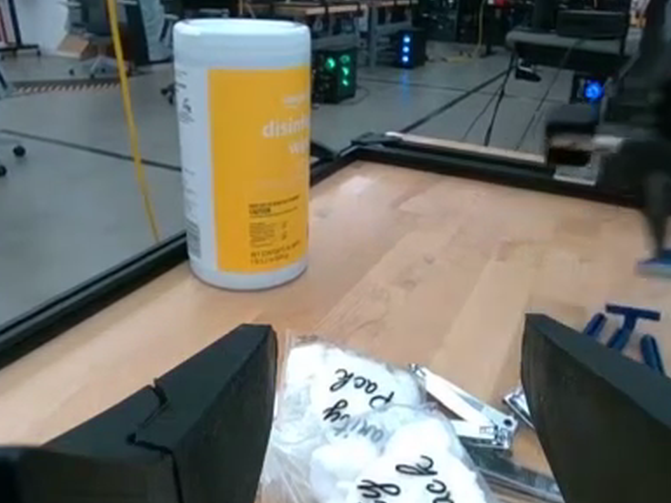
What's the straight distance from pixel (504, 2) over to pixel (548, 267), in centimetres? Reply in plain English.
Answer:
That's roughly 477.1 cm.
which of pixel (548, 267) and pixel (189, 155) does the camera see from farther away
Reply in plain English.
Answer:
Pixel (548, 267), it's more distant.
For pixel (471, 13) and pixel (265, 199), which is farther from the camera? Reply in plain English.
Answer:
pixel (471, 13)
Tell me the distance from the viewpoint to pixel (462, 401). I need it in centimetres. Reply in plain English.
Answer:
Roughly 35.8 cm.
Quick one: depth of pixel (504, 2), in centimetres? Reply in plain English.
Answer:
Maybe 464.5 cm.
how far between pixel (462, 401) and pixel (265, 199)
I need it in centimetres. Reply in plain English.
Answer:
Roughly 21.7 cm in a straight line.
